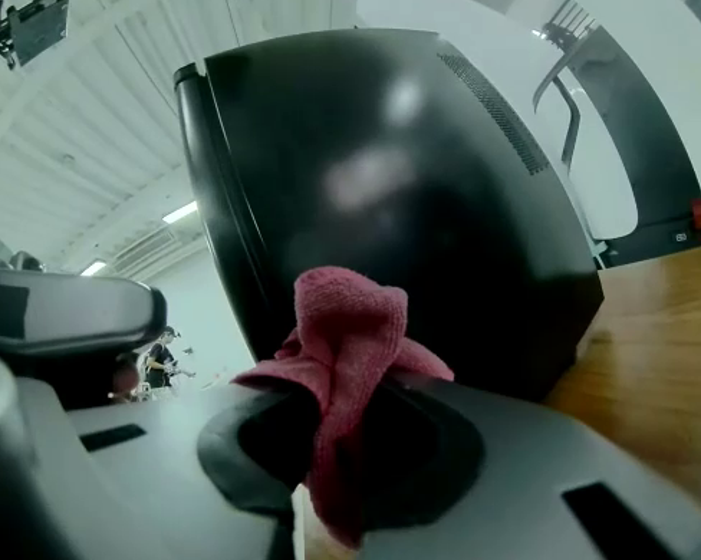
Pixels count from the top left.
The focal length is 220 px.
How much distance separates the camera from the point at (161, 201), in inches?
84 in.

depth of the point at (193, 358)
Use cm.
327 cm.

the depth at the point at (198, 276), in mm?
3385 mm.

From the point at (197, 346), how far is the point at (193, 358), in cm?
24 cm.

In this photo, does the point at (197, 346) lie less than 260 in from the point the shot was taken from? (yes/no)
Yes.

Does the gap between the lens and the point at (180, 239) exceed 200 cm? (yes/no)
Yes.

